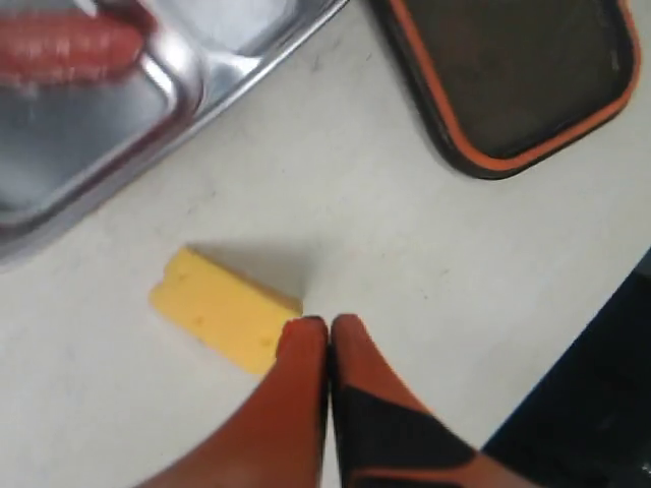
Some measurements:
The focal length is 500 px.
### Tell me which of the spot at (362, 110) and the spot at (633, 233) sits nearer to the lens. Answer in a sentence.
Comparing how far the spot at (362, 110) and the spot at (633, 233) are from the camera, the nearer is the spot at (362, 110).

### Depth estimate for the spot at (393, 310), please. (in m) Tell me briefly.
The camera depth at the spot at (393, 310) is 0.272 meters.

### Can you tell if the spot at (376, 356) is more than 0.2 meters away from the camera? (Y/N)
N.

### What's the z-distance of the spot at (403, 95) from the camera in m? Answer in a sentence.
From where the picture was taken, the spot at (403, 95) is about 0.264 meters away.

### how about the spot at (510, 226), is it farther than 0.13 meters from the camera
(Y/N)
Y.

### Please tell me the depth of the spot at (111, 37) as seen from the camera. (in m) Answer in a sentence.
Seen from the camera, the spot at (111, 37) lies at a depth of 0.211 meters.

